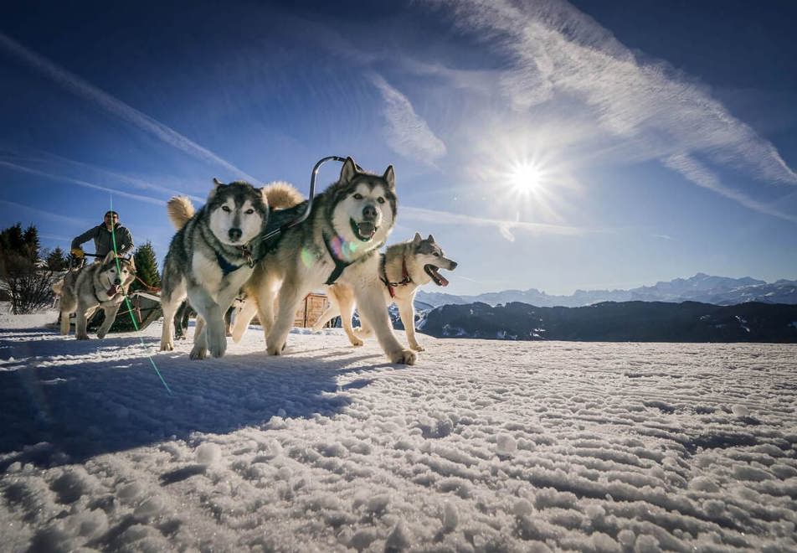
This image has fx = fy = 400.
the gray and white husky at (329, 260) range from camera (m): 1.59
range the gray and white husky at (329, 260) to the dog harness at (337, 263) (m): 0.04
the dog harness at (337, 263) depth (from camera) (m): 1.58
